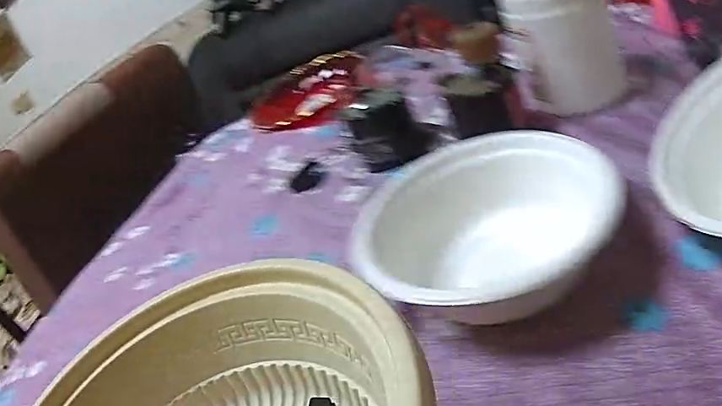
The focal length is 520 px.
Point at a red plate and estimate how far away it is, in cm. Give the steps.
Position in the image: (308, 89)
Edges: (251, 124), (359, 70)
Size in pixels = √((359 - 251)² + (124 - 70)²) = 121 px
Physical size ≈ 15.7 cm
Distance from the camera = focal length · physical size / size in pixels = 520 · 15.7 / 121 = 67.5 cm
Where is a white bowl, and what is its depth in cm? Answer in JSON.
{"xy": [490, 226], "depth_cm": 29.4}
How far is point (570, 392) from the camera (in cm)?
19.9
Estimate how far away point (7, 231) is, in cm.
116.7
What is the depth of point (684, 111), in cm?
23.7
